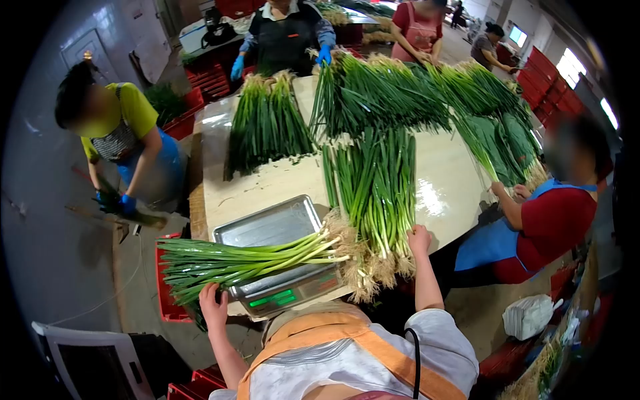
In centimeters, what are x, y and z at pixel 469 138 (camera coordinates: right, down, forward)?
(93.8, -36.7, 95.7)

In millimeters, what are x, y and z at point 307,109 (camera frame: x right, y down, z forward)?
(-39, -468, 1015)

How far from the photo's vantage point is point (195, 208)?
791 millimetres

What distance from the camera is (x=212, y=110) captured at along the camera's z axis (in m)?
1.080

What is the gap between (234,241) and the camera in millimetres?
597

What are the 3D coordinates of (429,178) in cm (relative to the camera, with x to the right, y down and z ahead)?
(52.7, -9.3, 84.7)

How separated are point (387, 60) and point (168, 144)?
142.5cm

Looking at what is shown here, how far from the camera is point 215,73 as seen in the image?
2036 mm

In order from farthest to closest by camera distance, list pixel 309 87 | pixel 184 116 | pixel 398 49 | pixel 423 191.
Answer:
1. pixel 184 116
2. pixel 398 49
3. pixel 309 87
4. pixel 423 191

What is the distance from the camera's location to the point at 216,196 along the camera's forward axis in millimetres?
806

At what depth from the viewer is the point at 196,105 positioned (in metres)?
1.808

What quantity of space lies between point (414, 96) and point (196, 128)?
1.280 m

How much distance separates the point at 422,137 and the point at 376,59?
29.01 inches

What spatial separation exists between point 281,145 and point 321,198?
296 mm

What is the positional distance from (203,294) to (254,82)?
1173 mm

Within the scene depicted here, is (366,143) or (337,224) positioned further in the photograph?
(366,143)

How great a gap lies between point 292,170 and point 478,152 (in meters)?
1.076

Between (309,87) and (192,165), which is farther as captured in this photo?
(309,87)

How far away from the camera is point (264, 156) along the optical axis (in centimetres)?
85.6

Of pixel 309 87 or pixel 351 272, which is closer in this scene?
pixel 351 272

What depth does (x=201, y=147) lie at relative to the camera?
3.042ft

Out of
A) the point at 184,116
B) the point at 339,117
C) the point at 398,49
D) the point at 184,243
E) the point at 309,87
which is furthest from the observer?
the point at 184,116

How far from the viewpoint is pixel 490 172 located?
2.827ft
